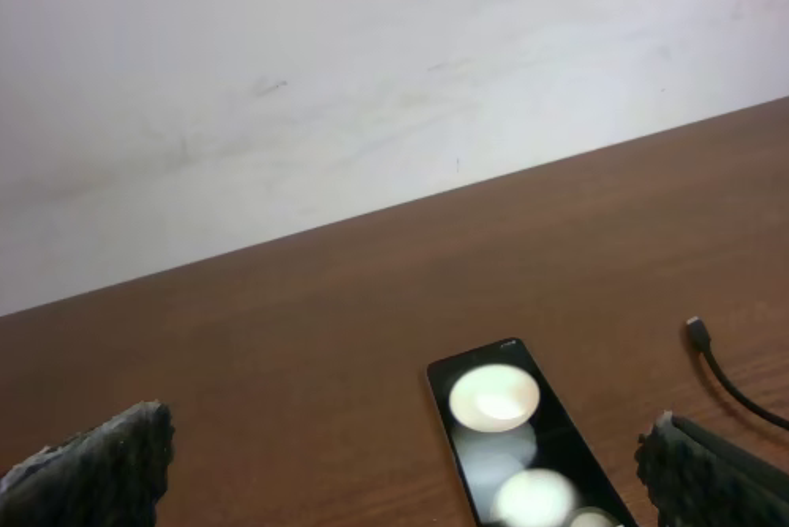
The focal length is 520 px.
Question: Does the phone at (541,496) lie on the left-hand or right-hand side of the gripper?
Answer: right

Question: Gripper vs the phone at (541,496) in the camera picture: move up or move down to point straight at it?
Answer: down

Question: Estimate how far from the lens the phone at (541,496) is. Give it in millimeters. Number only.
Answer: 259

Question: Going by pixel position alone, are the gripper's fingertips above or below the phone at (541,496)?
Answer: above

